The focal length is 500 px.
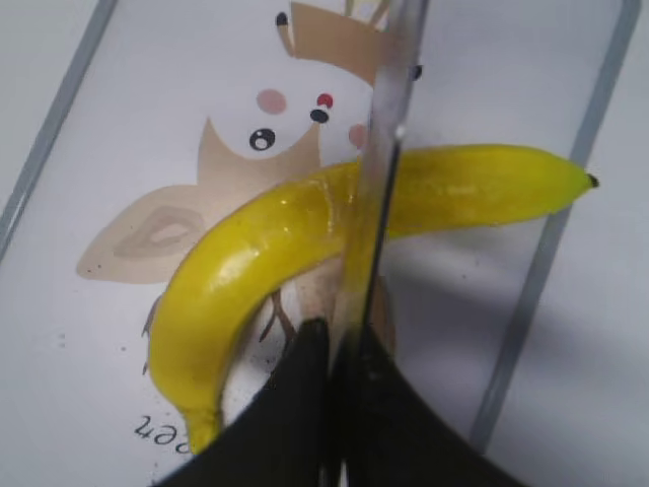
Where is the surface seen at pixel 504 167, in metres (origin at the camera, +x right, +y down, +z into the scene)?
(0.063, -0.022, 0.178)

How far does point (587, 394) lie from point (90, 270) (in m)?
0.211

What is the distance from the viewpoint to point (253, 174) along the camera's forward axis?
0.207 metres

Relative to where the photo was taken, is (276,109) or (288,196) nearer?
(288,196)

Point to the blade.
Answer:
(376,192)

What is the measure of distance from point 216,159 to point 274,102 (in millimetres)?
34

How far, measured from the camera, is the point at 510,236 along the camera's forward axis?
20.3 cm

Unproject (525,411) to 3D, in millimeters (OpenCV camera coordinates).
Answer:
(82, 75, 206)

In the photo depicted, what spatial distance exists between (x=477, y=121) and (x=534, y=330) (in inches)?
3.51

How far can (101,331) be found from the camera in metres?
0.207

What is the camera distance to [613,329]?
0.205 metres

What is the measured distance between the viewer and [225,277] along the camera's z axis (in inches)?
6.75

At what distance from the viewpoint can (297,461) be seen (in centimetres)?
6.9

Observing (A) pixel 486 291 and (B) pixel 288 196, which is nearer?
(B) pixel 288 196

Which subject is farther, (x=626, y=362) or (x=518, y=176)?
(x=626, y=362)

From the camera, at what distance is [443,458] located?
0.219 feet

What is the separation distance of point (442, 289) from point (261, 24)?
0.133 m

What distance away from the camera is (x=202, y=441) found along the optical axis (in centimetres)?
18.0
